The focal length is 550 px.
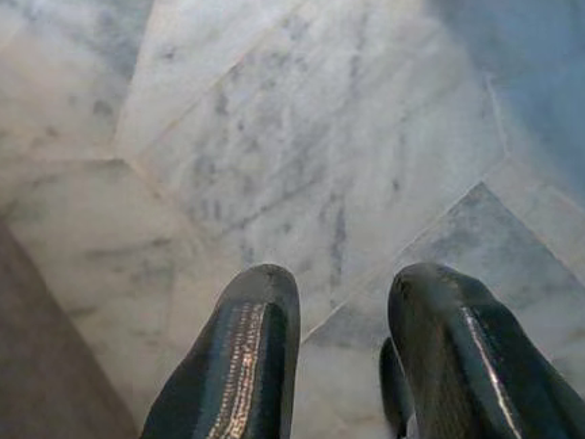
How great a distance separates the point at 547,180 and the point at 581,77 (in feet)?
0.415

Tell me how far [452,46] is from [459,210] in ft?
0.646

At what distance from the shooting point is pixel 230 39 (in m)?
0.707

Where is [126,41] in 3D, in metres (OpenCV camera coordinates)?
(-0.213, -0.228, 0.728)

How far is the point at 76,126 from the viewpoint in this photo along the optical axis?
2.395 feet

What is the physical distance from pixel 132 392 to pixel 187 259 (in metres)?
0.183

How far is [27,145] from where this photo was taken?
740mm

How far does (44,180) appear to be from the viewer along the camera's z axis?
0.733m

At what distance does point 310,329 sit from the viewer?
658 millimetres

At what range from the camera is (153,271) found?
27.46 inches

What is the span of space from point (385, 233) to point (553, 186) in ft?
0.656

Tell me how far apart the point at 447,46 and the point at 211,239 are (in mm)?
367

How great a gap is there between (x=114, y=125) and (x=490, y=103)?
0.466 metres

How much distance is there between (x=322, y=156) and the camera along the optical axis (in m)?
0.675

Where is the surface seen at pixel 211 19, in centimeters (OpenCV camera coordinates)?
(-10.1, -25.1, 71.4)

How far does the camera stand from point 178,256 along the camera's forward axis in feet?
2.276

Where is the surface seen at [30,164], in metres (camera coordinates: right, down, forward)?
(-0.343, -0.071, 0.737)

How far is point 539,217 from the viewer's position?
0.629m
